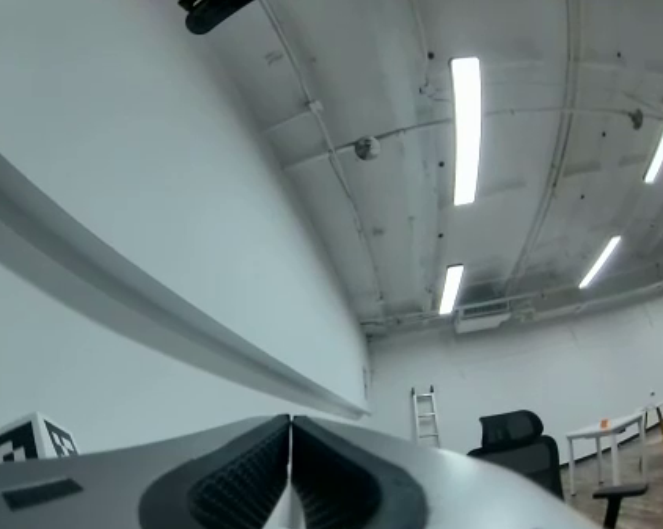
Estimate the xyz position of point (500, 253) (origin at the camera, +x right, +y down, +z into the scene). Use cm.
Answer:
(288.6, -24.5, 375.3)

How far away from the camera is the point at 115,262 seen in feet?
1.691

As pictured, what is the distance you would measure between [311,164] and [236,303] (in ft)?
5.618

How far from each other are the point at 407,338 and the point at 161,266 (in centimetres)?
576.3

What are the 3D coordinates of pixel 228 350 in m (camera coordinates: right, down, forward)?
(-0.516, 0.436, 1.071)

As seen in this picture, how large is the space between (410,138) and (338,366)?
98.70 inches

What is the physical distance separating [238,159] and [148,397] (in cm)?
132.8

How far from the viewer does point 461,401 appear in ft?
14.418

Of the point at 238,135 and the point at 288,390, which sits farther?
the point at 288,390

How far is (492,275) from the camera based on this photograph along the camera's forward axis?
421.0cm

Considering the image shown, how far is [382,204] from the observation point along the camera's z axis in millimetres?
2870

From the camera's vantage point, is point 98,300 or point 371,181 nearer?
point 98,300

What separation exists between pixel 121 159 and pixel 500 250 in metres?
4.686

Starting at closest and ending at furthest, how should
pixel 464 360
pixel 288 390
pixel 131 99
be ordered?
pixel 131 99, pixel 288 390, pixel 464 360

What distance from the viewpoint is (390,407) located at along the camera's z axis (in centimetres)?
476.2

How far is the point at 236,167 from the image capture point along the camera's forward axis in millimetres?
1282

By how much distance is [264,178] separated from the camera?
1.674m

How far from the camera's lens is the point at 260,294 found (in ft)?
3.958

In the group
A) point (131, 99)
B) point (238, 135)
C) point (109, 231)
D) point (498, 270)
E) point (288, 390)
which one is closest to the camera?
point (109, 231)

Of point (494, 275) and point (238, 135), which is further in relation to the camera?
point (494, 275)

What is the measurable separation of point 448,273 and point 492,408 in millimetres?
3564

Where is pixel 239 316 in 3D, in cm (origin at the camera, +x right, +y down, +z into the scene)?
(-40.3, 22.6, 97.2)

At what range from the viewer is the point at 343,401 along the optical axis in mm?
2582
